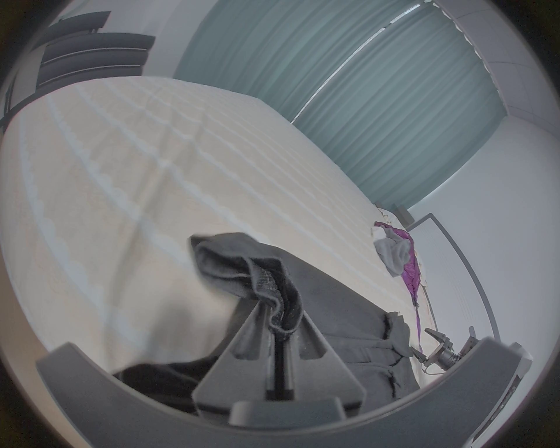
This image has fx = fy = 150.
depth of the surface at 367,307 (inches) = 9.5
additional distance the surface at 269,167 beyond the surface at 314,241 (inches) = 2.2
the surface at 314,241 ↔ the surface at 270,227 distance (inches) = 3.9
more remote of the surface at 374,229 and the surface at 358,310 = surface at 374,229
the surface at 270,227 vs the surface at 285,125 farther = surface at 285,125
